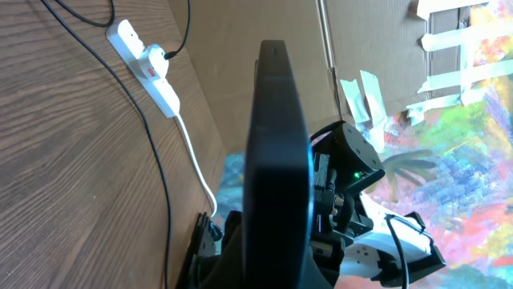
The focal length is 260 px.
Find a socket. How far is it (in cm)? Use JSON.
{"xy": [136, 54], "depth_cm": 46.6}
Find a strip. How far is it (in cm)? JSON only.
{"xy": [490, 71], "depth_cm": 86.8}
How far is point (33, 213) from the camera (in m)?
0.250
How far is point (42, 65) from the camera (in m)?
0.301
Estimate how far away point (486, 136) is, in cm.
98.3
